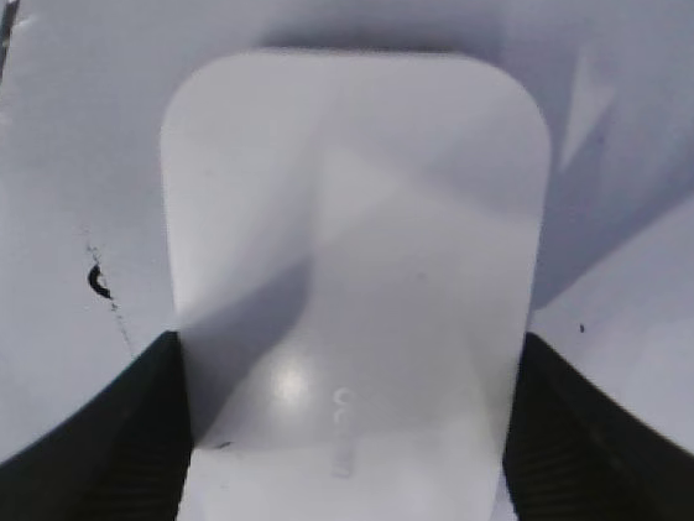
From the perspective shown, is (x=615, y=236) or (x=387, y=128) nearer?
(x=387, y=128)

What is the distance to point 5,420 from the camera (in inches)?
6.63

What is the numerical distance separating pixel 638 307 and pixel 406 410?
0.201ft

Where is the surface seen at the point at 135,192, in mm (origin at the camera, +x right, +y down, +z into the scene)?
(-45, -15, 130)

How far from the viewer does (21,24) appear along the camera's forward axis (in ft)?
0.374

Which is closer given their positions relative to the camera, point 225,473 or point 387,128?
point 387,128

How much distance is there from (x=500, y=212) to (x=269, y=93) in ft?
0.135

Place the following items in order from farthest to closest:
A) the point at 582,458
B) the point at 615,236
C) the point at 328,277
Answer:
the point at 615,236 > the point at 328,277 > the point at 582,458

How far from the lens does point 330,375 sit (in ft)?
0.360

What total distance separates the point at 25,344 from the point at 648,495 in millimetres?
142

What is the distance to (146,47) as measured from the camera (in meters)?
0.114

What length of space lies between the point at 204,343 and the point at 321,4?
64 mm

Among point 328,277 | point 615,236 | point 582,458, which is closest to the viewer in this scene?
point 582,458

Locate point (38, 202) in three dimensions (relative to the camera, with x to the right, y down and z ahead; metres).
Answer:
(-0.067, -0.013, 0.133)

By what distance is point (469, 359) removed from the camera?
0.108 m

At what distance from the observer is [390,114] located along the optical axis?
9.3 cm

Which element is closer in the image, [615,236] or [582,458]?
[582,458]

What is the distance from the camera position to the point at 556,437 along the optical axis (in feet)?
0.297

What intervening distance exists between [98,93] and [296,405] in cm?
7.2

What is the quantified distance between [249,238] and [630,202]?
0.078 metres

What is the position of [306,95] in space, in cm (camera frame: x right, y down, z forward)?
(-0.6, -2.5, 9.3)

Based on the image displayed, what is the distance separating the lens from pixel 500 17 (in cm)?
10.7

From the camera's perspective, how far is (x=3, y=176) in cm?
13.1
